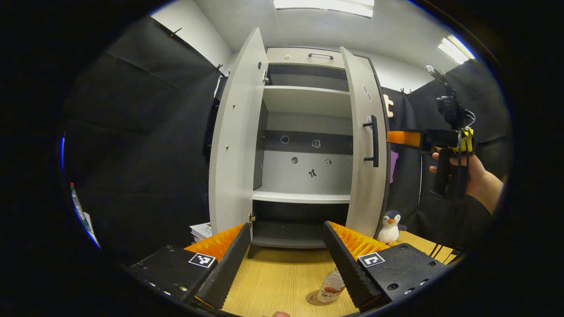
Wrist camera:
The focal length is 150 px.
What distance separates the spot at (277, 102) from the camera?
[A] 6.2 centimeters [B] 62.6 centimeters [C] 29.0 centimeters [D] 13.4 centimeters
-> B
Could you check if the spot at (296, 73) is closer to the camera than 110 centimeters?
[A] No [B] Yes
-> B
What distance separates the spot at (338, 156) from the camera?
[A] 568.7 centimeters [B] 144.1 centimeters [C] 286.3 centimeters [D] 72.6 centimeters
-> D
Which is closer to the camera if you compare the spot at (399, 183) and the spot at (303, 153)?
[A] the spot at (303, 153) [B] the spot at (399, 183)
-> A
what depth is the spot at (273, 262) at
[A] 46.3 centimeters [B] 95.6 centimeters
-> A
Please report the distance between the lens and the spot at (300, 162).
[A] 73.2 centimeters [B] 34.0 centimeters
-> A
